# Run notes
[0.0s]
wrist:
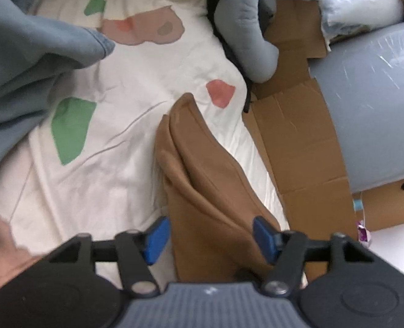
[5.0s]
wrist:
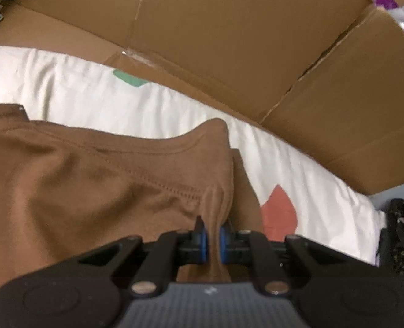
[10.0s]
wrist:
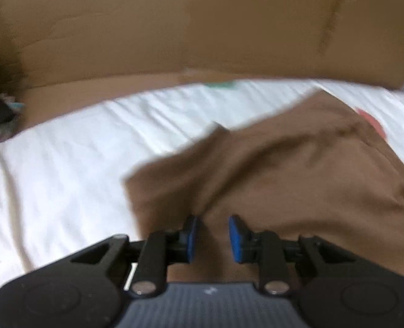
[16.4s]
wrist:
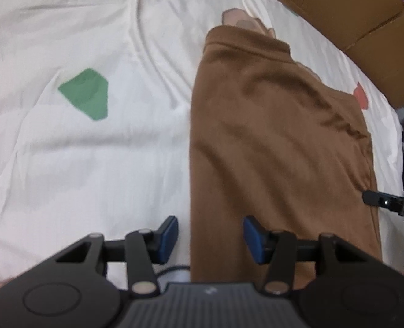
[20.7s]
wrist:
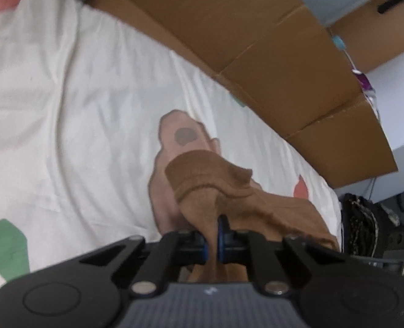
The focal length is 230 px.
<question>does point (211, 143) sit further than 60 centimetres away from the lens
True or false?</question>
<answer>False.</answer>
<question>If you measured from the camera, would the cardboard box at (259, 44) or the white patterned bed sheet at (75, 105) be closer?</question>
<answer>The white patterned bed sheet.</answer>
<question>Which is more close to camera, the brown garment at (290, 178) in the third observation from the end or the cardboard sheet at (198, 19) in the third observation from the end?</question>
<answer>The brown garment.</answer>
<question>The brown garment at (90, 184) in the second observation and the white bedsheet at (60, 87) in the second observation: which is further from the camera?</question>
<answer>The white bedsheet.</answer>
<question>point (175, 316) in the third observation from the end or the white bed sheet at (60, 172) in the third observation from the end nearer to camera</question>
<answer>Point (175, 316) in the third observation from the end.</answer>
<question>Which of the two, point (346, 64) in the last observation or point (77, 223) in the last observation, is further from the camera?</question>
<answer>Point (346, 64) in the last observation.</answer>
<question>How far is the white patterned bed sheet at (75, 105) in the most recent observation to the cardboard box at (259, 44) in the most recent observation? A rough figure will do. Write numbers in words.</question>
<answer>Thirty-two centimetres.</answer>
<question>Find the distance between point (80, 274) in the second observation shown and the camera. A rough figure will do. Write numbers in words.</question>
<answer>Six centimetres.</answer>
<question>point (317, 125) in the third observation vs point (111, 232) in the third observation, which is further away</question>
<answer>Point (317, 125) in the third observation.</answer>
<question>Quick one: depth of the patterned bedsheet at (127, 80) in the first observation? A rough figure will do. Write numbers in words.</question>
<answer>Twenty-eight centimetres.</answer>
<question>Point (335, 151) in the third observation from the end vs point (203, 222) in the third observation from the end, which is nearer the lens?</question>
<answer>Point (203, 222) in the third observation from the end.</answer>
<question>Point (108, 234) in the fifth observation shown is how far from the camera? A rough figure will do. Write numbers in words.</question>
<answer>Sixteen centimetres.</answer>
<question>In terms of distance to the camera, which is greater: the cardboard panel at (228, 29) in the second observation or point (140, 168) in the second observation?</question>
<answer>The cardboard panel at (228, 29) in the second observation.</answer>
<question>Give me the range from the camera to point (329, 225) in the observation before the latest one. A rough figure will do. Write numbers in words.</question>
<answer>Twenty-one centimetres.</answer>
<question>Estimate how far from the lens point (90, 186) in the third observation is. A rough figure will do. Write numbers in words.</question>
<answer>Nineteen centimetres.</answer>
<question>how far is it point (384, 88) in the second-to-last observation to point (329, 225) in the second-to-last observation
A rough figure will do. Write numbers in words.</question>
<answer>Forty-four centimetres.</answer>
